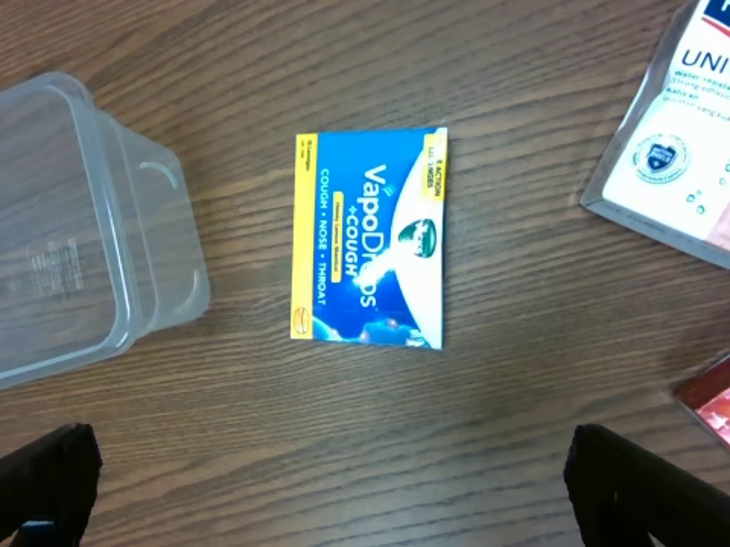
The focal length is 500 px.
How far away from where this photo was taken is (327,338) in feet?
0.867

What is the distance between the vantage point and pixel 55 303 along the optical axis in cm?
32.4

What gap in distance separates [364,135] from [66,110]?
155mm

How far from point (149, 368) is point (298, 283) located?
12.6 cm

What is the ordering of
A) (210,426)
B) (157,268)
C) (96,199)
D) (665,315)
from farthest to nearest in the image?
(210,426)
(665,315)
(157,268)
(96,199)

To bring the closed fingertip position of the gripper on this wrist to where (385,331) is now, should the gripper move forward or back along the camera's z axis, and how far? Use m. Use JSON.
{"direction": "forward", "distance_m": 0.164}

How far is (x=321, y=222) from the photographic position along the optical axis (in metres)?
0.263

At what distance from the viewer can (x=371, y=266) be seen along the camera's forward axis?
0.257 meters

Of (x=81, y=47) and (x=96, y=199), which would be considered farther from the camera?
(x=81, y=47)

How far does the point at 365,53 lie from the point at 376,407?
0.673 ft

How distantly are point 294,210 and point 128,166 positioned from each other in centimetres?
8.7

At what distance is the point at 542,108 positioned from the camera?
0.884 ft

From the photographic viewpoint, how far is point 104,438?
318mm

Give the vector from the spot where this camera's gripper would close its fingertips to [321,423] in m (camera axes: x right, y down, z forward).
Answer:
(-0.018, 0.054, 0.197)

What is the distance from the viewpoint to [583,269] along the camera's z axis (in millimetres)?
266

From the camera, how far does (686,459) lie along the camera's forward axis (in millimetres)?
259

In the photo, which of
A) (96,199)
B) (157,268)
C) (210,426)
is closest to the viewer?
(96,199)

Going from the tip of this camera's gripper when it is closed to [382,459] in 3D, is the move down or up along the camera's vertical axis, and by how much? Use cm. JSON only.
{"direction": "down", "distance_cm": 7.3}

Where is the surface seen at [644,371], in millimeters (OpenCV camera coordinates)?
(141, 50, 262)

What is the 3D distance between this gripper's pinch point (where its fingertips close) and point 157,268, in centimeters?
17.6

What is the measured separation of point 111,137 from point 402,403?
206mm

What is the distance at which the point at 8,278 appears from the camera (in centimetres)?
33.2

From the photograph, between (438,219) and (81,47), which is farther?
(81,47)

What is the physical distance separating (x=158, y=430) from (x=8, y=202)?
0.645 ft

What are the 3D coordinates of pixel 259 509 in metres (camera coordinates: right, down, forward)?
(-0.065, 0.146, 0.299)

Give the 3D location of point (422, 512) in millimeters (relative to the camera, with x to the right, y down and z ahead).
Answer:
(32, 135, 282)

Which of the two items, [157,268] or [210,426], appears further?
[210,426]
